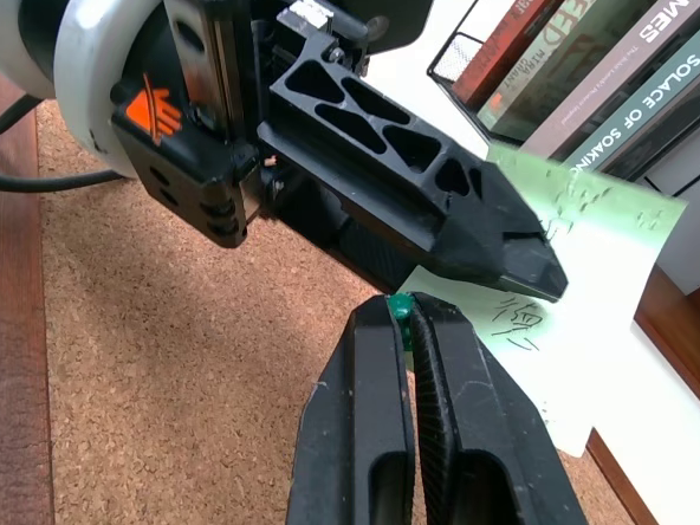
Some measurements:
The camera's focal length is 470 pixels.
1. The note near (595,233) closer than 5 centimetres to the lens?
No.
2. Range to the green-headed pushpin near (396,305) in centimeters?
Around 9.1 centimetres.
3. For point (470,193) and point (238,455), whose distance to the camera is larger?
Point (238,455).
